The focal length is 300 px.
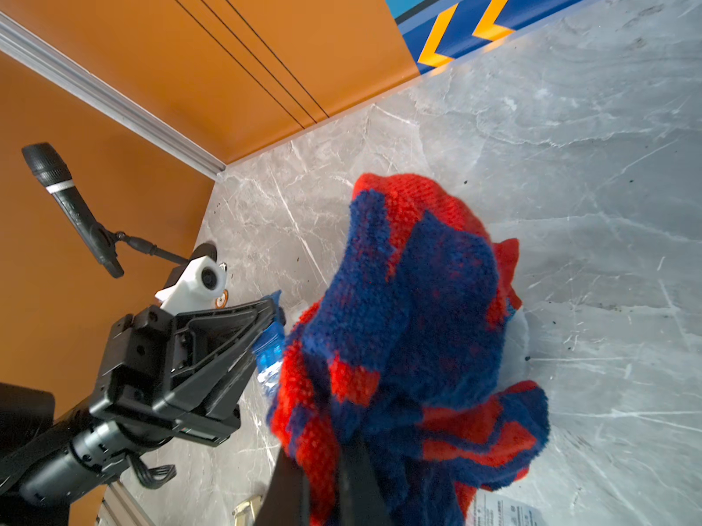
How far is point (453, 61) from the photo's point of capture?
0.446 metres

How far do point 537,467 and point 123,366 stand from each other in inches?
12.26

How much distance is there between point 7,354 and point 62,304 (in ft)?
0.351

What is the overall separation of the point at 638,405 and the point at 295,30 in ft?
1.908

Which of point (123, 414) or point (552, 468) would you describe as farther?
point (552, 468)

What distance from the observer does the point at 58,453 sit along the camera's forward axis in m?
0.191

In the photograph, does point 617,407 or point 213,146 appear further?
point 213,146

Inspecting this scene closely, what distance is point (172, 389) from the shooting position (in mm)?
183

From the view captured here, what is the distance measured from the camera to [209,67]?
54.6cm

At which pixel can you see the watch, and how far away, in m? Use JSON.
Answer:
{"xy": [270, 350], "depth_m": 0.200}

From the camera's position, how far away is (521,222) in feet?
1.020

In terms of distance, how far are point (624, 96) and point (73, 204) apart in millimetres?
761

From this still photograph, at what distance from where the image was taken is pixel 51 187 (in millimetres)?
459

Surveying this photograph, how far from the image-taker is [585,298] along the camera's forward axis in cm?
26.2

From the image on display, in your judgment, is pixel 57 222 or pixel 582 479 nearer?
pixel 582 479

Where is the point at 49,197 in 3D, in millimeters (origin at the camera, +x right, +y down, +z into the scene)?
(-609, -123, 567)

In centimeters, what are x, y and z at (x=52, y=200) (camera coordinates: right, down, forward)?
(-60.5, -11.7, 57.0)

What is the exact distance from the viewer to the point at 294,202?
1.830 feet
